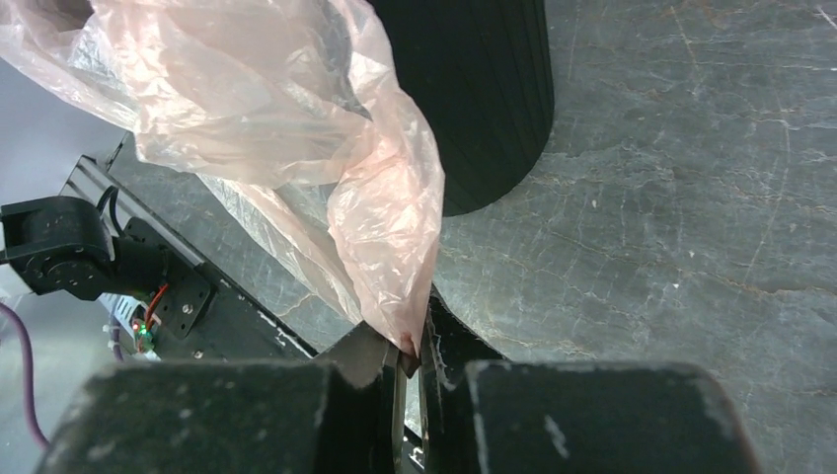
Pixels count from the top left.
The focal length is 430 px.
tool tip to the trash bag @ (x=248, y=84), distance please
Roughly 8.1cm.
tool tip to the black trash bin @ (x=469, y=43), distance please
Roughly 12.4cm.
